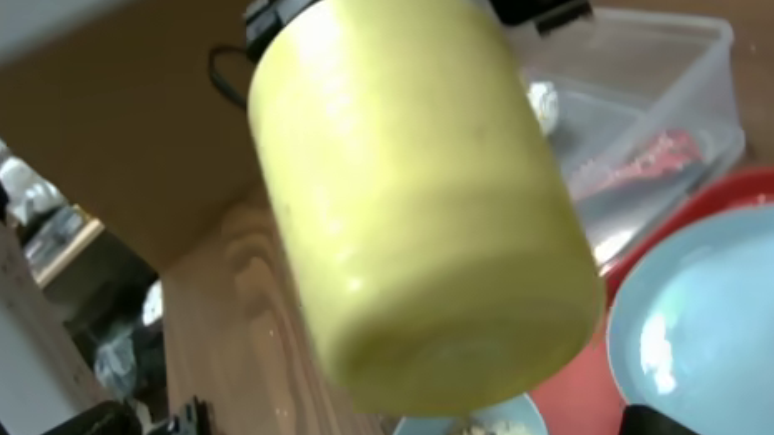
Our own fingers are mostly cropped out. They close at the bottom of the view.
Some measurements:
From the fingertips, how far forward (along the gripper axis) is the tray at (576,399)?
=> The tray at (576,399) is 0.22 m ahead.
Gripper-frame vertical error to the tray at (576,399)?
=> Go 0.19 m down.
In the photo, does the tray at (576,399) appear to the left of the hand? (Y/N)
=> N
